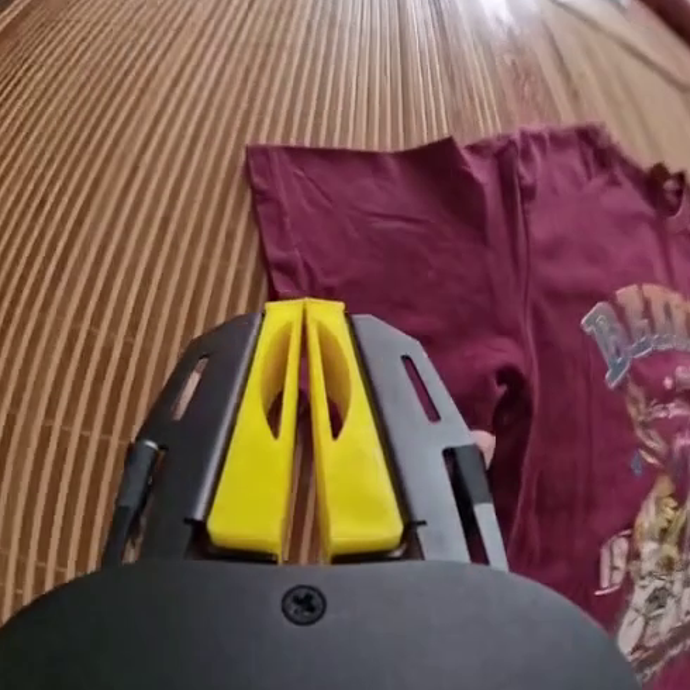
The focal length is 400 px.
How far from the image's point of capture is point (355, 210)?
0.971 feet

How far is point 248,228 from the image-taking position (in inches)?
10.52

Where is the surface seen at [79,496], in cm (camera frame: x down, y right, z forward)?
(9.5, -15.4, 19.5)

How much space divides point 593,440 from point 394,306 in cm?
22.2

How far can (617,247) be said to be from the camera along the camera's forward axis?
384 mm

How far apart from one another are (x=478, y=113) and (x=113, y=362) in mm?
411

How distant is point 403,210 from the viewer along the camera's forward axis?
1.012ft

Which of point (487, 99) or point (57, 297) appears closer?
point (57, 297)

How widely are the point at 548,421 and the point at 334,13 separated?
472 millimetres

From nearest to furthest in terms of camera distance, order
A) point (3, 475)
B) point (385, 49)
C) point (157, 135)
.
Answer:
point (3, 475) → point (157, 135) → point (385, 49)

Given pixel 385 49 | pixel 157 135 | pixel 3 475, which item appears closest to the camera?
pixel 3 475

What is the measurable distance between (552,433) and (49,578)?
373mm

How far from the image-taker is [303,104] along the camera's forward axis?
1.009ft

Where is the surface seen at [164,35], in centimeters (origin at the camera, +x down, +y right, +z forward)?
(-30.3, -17.3, 28.7)

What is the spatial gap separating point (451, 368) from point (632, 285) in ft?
0.905

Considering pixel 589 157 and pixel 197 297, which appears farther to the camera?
pixel 589 157

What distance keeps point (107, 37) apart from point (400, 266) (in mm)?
369

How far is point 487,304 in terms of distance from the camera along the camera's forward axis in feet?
0.999

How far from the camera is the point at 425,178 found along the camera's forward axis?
323 mm

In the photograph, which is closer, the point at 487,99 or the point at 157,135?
the point at 157,135

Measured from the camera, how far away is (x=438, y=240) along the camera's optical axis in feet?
1.015

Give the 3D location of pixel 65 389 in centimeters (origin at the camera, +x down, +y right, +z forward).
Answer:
(3.1, -17.0, 20.5)

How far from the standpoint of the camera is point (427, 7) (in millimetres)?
400
